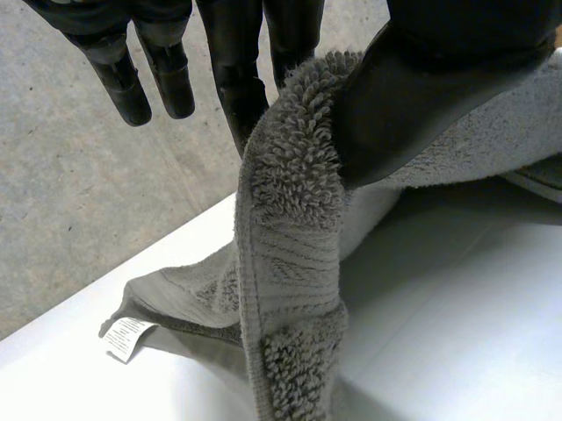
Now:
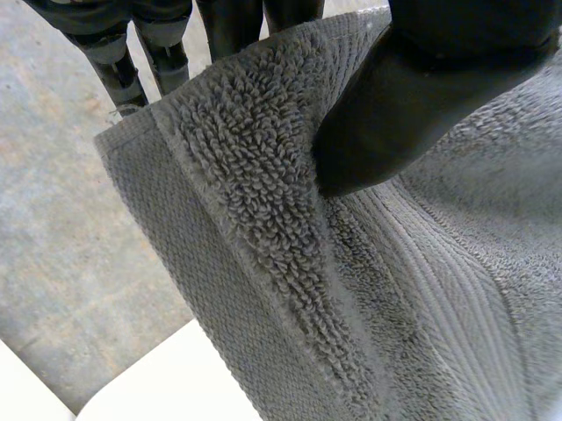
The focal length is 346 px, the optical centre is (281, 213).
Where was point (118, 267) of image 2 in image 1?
out of view
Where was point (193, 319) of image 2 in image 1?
[38, 318]
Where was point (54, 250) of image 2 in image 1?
out of view
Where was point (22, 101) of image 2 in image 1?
out of view
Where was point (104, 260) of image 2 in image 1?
out of view
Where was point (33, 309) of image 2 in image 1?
out of view
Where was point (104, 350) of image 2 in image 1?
out of view
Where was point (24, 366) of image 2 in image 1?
out of view
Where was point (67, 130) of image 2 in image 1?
out of view
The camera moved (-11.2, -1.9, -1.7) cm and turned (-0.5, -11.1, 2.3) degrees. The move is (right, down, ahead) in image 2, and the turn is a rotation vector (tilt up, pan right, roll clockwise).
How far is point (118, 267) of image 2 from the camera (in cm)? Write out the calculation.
Same point in image 1: out of view, so can't triangulate
Depth: about 59.9 cm
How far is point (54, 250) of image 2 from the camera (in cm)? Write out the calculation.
Same point in image 1: out of view, so can't triangulate
Depth: about 56.2 cm
